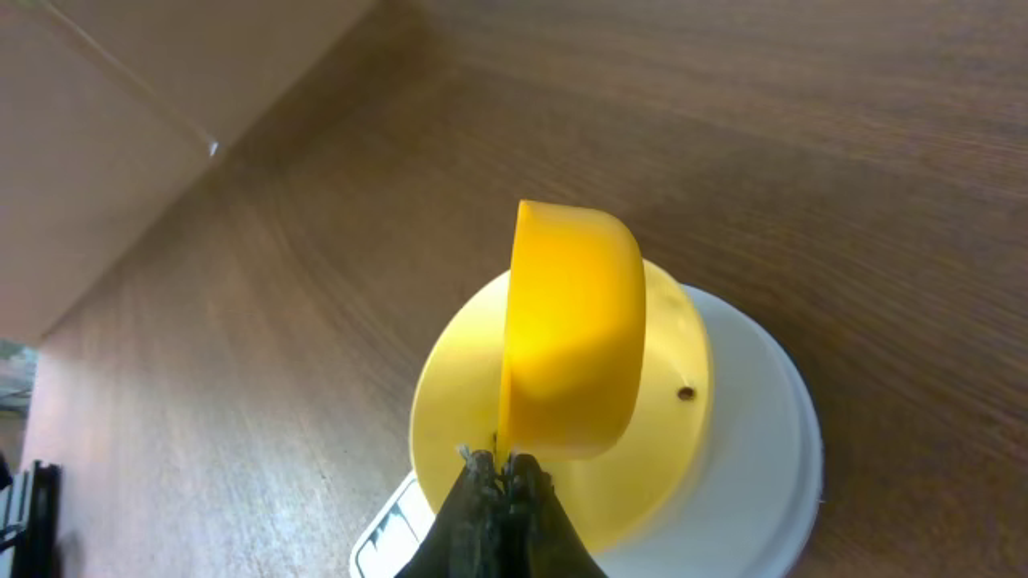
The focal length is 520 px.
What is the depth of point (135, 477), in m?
0.446
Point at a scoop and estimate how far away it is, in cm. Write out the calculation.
Location: (575, 297)
Edges: (505, 329), (642, 341)
Span in pixels = sqrt((642 - 505)^2 + (341 - 329)^2) = 138 px
True span: about 2.9 cm
Distance from the camera = focal length * true span / span in pixels = 520 * 2.9 / 138 = 10.9 cm
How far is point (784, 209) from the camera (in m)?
0.277
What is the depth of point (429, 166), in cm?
48.2
